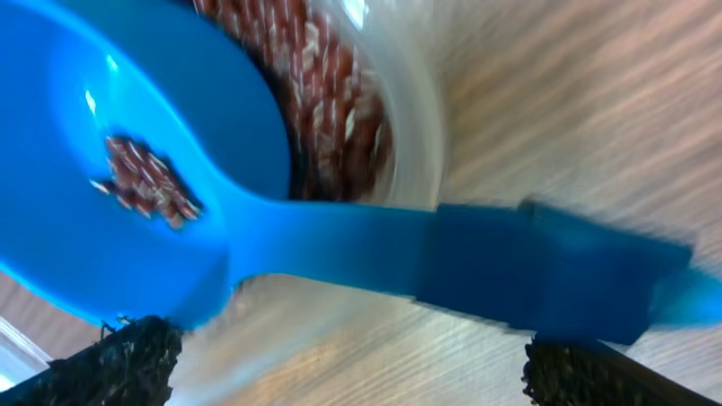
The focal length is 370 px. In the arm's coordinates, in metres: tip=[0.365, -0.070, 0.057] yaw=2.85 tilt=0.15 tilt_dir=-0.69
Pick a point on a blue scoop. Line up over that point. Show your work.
Blue scoop: pixel (139, 272)
Where the gripper would land: (379, 229)
Offset right in the image ≈ -0.077 m
Offset up in the image ≈ 0.001 m
Image right, in the arm's axes = (cos(yaw), sin(yaw)) = (cos(2.85), sin(2.85)) = (-0.958, 0.287)
Image up, in the arm's axes = (-sin(yaw), cos(yaw)) = (-0.287, -0.958)
Move = offset right · image right + offset up · image up = -0.077 · (-0.958, 0.287) + 0.001 · (-0.287, -0.958) = (0.073, -0.023) m
Target = tip + move = (0.365, -0.070) + (0.073, -0.023) = (0.438, -0.093) m
Length of the move = √(0.073² + (-0.023)²) = 0.077 m
Lined up before moving (within 0.02 m)? 0.077 ≥ 0.02, so no
